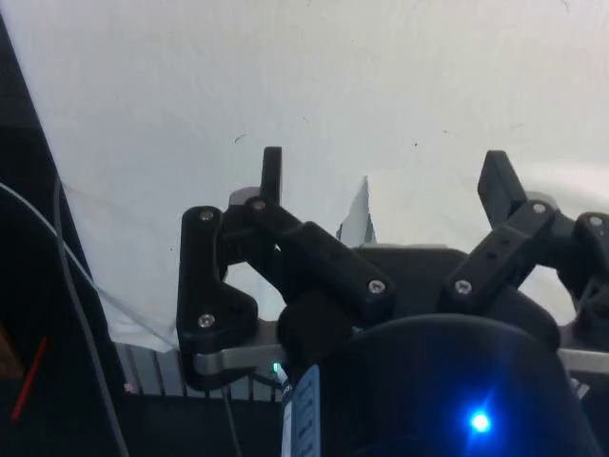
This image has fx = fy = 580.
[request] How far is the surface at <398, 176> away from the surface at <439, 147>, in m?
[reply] I'd say 0.060 m.
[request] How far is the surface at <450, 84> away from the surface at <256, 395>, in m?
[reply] I'd say 0.706 m.
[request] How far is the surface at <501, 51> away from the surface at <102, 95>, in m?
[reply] I'd say 0.412 m.
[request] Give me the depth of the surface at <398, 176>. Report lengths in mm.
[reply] Roughly 686 mm.
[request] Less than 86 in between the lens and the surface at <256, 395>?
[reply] yes
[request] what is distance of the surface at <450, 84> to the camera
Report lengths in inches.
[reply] The surface at <450, 84> sits about 23.5 in away.
